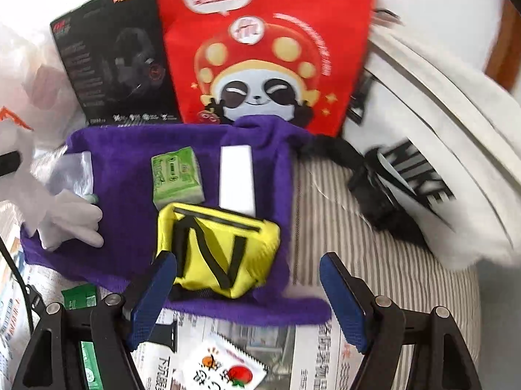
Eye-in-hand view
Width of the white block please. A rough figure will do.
About 3 cm
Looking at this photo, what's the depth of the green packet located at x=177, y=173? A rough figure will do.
About 24 cm
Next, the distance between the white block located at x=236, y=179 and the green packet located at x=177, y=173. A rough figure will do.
About 8 cm
